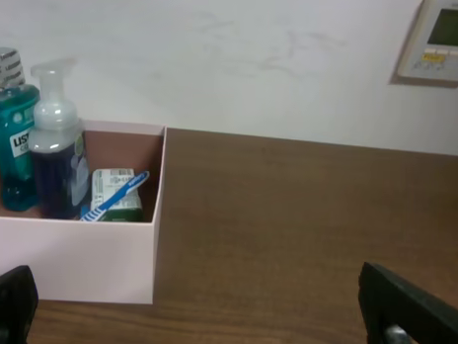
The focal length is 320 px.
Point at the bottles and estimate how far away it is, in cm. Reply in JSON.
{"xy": [10, 138], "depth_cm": 32.9}
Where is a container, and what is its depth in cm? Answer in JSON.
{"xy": [35, 251], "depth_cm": 24.5}
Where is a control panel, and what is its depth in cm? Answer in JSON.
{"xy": [453, 38], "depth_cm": 51.3}
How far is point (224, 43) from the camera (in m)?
0.55
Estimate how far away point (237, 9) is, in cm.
52.2
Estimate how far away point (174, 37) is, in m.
0.55
